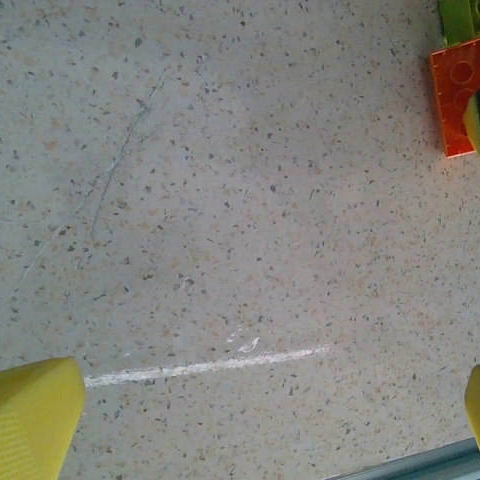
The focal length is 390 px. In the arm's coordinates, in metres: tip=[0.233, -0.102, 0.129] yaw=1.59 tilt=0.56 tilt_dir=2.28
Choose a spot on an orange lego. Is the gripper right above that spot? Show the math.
Orange lego: pixel (462, 67)
Where the gripper would land: (174, 279)
Gap right in the picture ~ 0.168 m
Gap up in the picture ~ 0.118 m
Picture right, in the arm's axes = (cos(yaw), sin(yaw)) = (cos(1.59), sin(1.59)) = (-0.019, 1.000)
Picture up, in the arm's axes = (-sin(yaw), cos(yaw)) = (-1.000, -0.019)
Move = gap right * picture right + gap up * picture up = 0.168 * (-0.019, 1.000) + 0.118 * (-1.000, -0.019) = (-0.121, 0.166) m
Goal = tip + move = (0.233, -0.102) + (-0.121, 0.166) = (0.112, 0.064) m
Length of the move = sqrt((-0.121)**2 + 0.166**2) = 0.205 m
Lined up (within 0.02 m)? 0.205 >= 0.02, so no
